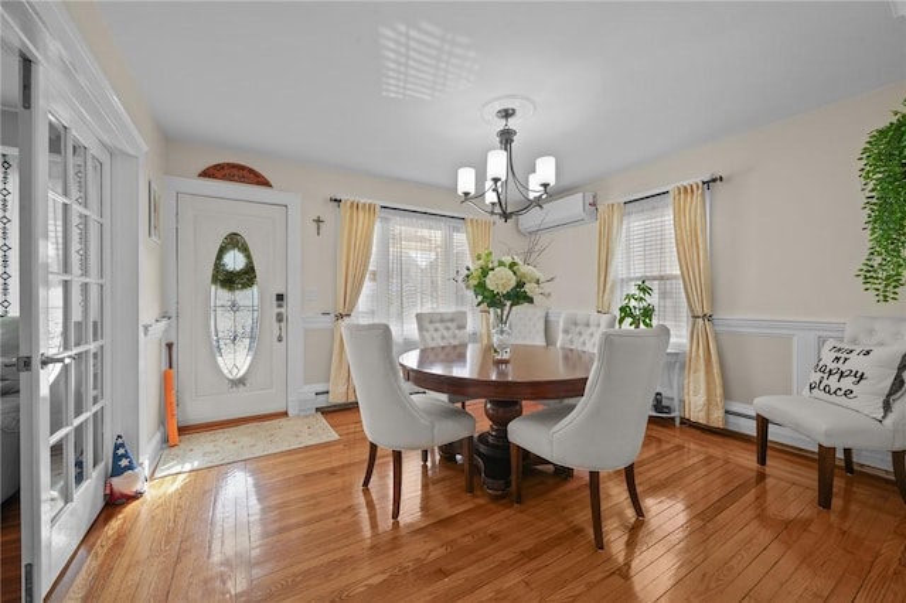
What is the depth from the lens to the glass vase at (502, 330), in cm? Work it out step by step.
Edges: (501, 308), (501, 362)
True size across the view ≈ 35.1 cm
Apparent size = 362 - 308 = 54 px
Focal length ≈ 380 px
Distance = focal length · true size / apparent size = 380 · 35.1 / 54 = 247.0 cm
